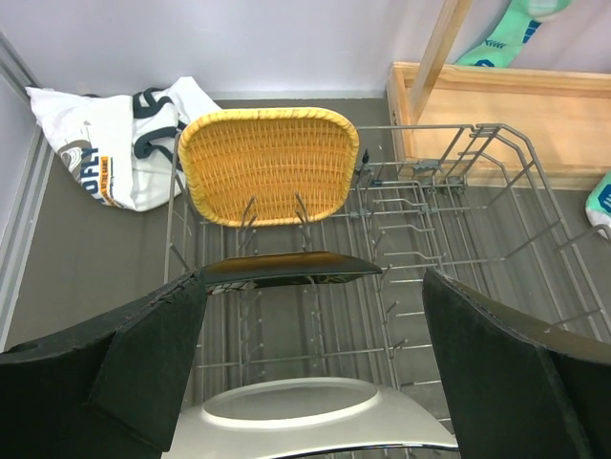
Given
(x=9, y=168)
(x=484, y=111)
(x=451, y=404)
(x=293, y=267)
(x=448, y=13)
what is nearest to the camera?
(x=451, y=404)

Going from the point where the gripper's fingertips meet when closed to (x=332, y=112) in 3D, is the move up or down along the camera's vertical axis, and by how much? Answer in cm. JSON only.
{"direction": "up", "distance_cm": 13.9}

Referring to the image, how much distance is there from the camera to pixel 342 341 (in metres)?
0.50

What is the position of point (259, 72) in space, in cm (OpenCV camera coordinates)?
(-9.5, -29.2, 68.9)

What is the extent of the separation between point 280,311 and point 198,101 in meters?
0.40

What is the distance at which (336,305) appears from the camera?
0.52m

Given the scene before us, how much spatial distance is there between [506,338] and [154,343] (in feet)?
0.29

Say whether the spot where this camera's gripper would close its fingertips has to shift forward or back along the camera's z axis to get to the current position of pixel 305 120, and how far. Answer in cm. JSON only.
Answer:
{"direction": "forward", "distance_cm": 23.4}

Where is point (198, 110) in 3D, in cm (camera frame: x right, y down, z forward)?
(-19.8, -21.1, 65.6)

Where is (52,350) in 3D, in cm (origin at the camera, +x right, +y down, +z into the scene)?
(-5.0, 2.3, 7.1)

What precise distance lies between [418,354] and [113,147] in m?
0.54

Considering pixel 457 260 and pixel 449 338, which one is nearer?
pixel 449 338

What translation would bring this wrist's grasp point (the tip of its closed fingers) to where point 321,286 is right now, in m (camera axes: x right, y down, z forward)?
(0.015, 0.061, 0.384)

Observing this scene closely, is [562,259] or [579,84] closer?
[562,259]

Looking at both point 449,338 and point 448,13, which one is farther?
point 448,13

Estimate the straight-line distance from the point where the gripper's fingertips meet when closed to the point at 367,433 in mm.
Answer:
163

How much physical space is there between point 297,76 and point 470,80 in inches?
13.21

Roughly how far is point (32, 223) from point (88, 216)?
8.1 cm

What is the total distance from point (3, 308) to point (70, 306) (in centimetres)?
8.8

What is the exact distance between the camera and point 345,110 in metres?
0.71

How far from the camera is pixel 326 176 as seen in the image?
18.48 inches

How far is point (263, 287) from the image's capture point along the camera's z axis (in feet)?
1.71

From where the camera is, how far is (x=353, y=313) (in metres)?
0.52

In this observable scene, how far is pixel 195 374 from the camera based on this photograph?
1.561 feet

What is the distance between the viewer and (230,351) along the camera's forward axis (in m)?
0.48

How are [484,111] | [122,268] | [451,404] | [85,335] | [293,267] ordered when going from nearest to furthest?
1. [85,335]
2. [451,404]
3. [293,267]
4. [122,268]
5. [484,111]

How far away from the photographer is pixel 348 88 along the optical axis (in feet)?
2.43
